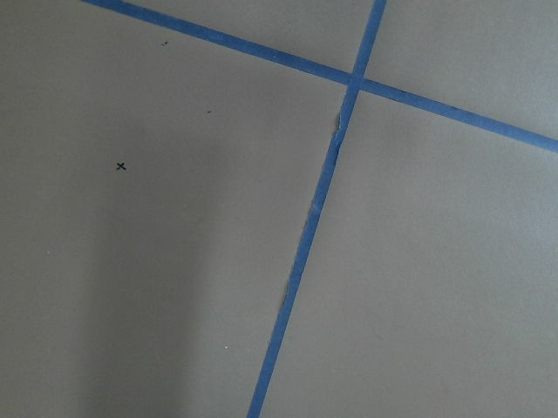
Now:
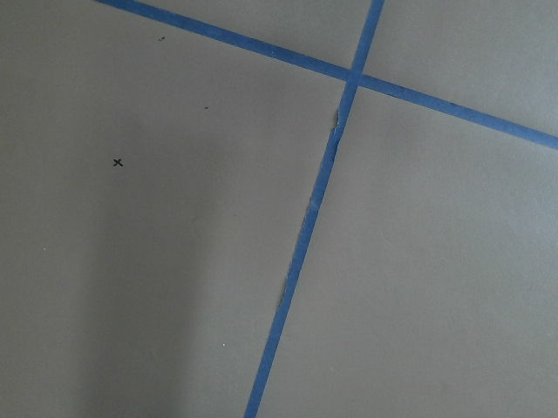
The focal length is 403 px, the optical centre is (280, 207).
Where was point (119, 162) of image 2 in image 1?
[122, 166]
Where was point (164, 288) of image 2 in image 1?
[167, 291]
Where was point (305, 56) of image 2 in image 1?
[307, 60]
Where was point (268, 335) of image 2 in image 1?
[270, 337]
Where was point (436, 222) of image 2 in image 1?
[437, 225]
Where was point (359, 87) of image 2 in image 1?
[360, 91]
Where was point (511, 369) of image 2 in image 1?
[512, 371]
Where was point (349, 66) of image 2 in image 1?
[350, 70]
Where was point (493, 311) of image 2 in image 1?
[494, 313]
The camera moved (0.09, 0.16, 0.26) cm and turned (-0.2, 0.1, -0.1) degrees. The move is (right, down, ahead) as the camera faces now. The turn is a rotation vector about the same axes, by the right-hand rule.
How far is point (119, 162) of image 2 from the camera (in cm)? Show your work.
Same point in image 1: (122, 166)
Lens distortion: small
Corrected for the turn = (122, 166) rotated by (0.2, -0.1, 0.1) degrees = (121, 164)
Parallax in x = 121 - 119 = 2 px, too small to triangulate
Depth by eye ≈ 33.2 cm
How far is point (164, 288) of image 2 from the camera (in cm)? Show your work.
Same point in image 1: (167, 291)
Lens distortion: small
Corrected for the turn = (167, 291) rotated by (0.2, -0.1, 0.1) degrees = (166, 289)
Parallax in x = 166 - 164 = 2 px, too small to triangulate
Depth by eye ≈ 34.2 cm
